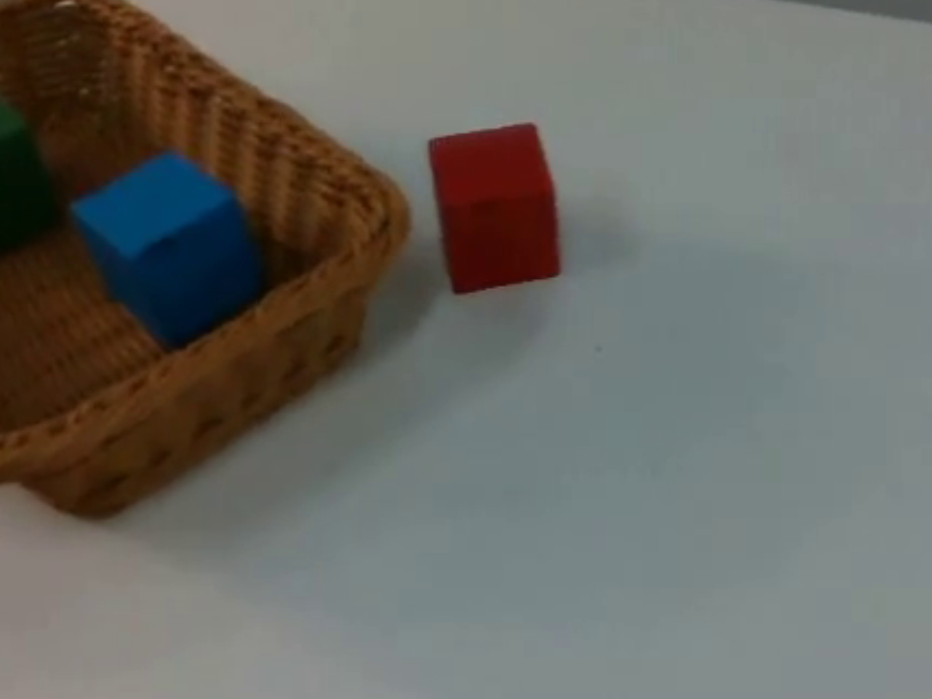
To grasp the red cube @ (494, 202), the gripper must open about 0.048 m.
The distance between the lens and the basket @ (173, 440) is 0.502 m.
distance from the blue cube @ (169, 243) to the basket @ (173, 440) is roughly 0.081 m
